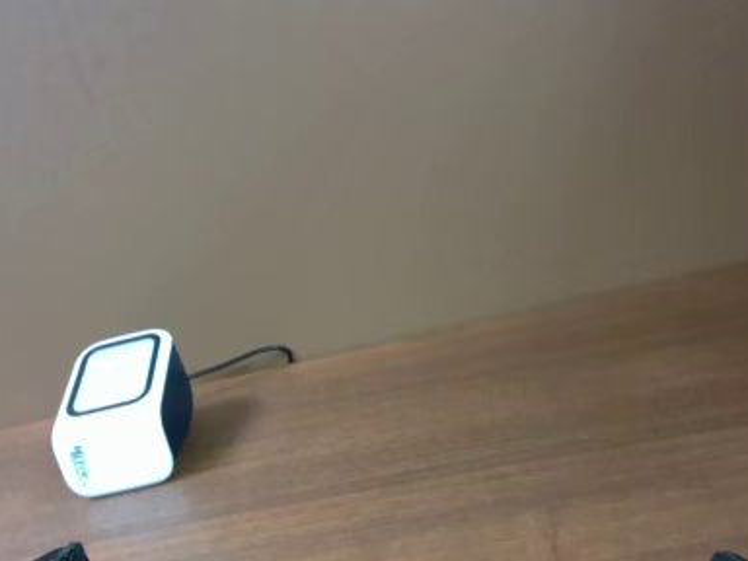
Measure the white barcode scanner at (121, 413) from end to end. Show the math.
Actual size ≈ 11.1 cm
Endpoints: (52, 431), (192, 396)
Size in pixels = √((192 − 52)² + (431 − 396)²) = 144 px
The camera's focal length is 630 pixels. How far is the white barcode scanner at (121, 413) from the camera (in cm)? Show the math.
Distance from the camera = focal length × actual size / size in pixels = 630 × 11.1 / 144 = 48.6 cm
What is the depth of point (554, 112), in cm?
54.9
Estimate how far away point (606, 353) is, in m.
0.519
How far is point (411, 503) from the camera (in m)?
0.405
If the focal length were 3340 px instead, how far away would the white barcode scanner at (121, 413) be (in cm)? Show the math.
Distance from the camera = focal length × actual size / size in pixels = 3340 × 11.1 / 144 = 257.5 cm
